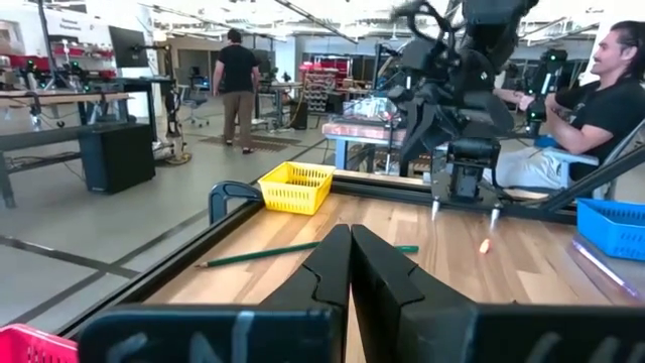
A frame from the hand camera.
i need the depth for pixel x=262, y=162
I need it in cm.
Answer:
403.5 cm.
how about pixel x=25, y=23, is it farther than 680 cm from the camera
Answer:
No.
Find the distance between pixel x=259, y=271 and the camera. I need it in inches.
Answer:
16.2 in.
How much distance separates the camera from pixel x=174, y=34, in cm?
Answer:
461.6 cm.
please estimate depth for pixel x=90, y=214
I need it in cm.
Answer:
250.7 cm.
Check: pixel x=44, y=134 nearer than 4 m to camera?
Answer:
Yes.
